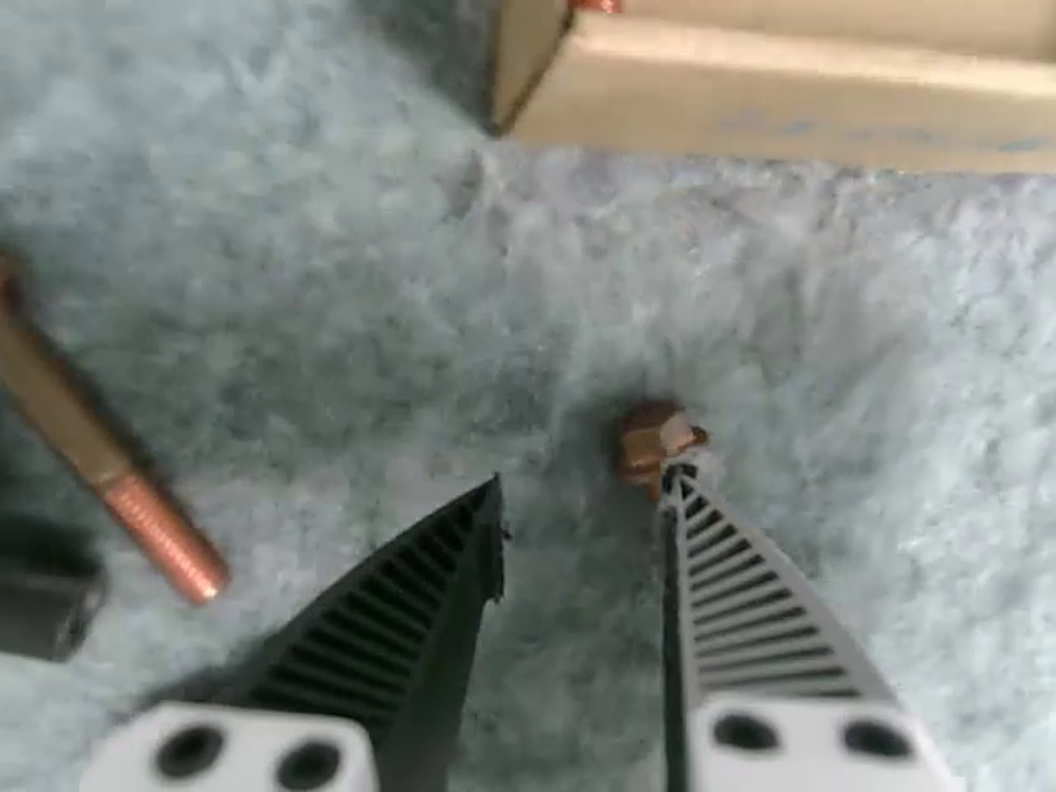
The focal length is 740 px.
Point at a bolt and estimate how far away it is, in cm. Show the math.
Position in the image: (660, 439)
Endpoints: (624, 478), (682, 410)
Span in the image = sqrt((682 - 624)^2 + (478 - 410)^2) = 89 px
Actual span: about 1.8 cm
Depth = focal length * actual span / span in the image = 740 * 1.8 / 89 = 15.0 cm
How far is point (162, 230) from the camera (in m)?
0.131
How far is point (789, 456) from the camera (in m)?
0.158
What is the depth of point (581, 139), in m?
0.138
